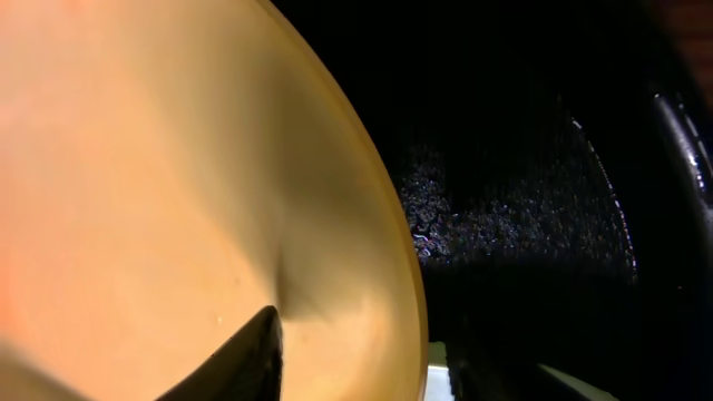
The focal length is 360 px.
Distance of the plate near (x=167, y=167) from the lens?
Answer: 10.5 centimetres
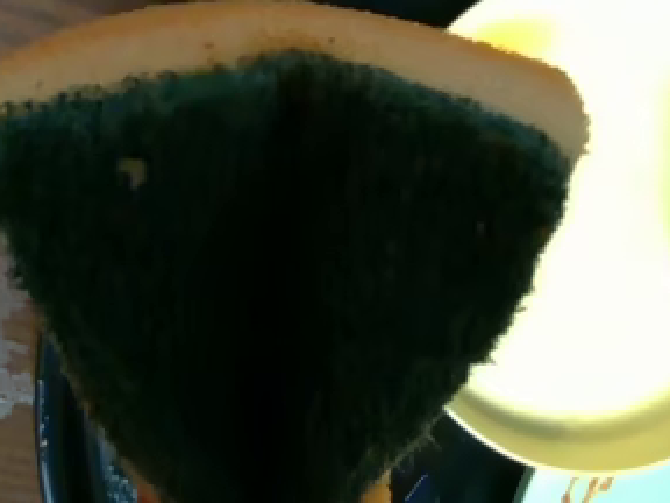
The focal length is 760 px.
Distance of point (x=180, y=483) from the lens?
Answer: 7.0 centimetres
